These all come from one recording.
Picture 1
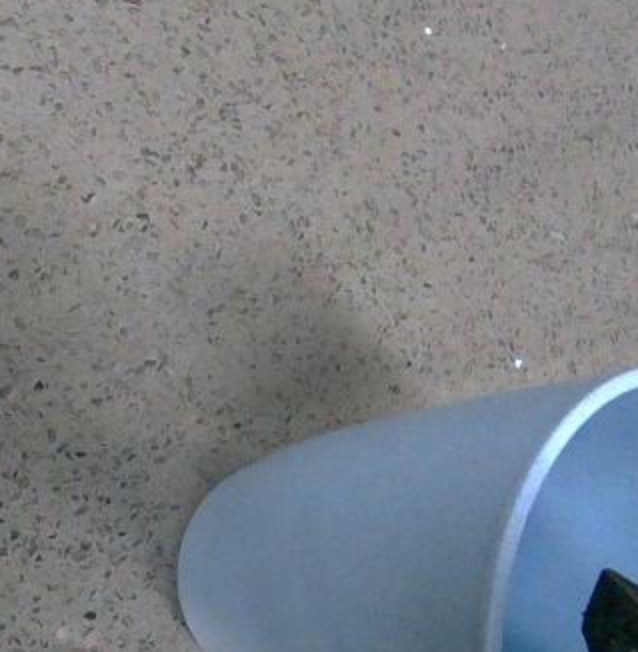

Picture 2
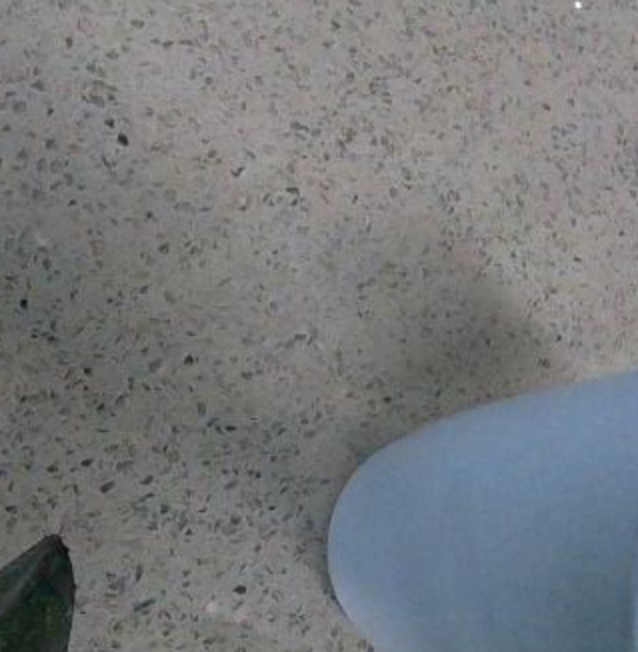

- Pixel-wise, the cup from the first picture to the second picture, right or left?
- Right.
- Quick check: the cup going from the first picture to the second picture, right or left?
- Right.
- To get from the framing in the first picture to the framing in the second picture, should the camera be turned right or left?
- Left.
